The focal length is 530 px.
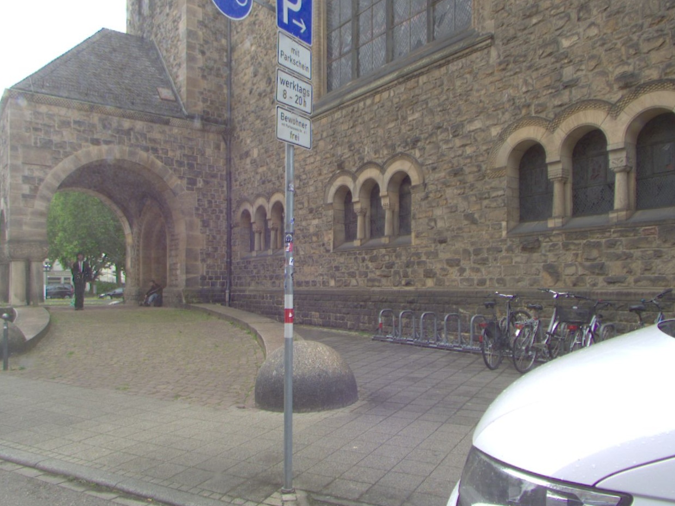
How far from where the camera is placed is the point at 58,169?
15.7 meters

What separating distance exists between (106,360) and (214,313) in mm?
6731

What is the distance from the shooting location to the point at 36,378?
7.89m

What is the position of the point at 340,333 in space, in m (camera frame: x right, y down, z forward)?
(0.05, 1.95, 13.34)

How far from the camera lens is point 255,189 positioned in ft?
58.7

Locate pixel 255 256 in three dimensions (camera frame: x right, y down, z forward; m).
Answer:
(-2.79, 0.11, 17.83)

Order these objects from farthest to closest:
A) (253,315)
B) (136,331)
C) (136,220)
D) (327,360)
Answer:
(136,220) > (253,315) > (136,331) > (327,360)

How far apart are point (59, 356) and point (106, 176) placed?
1202cm

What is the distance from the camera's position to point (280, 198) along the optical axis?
16.7m

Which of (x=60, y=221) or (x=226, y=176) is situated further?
(x=60, y=221)

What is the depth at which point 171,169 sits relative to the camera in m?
17.9

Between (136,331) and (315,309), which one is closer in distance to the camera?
(136,331)

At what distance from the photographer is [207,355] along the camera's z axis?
31.9ft

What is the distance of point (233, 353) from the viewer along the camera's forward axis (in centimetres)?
983

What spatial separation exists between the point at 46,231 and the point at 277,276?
7.03 metres

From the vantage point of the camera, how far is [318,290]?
48.8ft

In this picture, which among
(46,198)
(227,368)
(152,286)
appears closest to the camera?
(227,368)

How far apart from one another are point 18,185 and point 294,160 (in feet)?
47.5

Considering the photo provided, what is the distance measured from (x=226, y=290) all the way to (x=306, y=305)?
4.73m

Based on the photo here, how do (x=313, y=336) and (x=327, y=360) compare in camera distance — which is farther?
(x=313, y=336)

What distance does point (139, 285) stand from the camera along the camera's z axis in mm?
22165

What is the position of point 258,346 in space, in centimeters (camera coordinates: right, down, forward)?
(-161, 181, 1060)

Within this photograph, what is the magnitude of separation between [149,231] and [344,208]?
10.8 metres
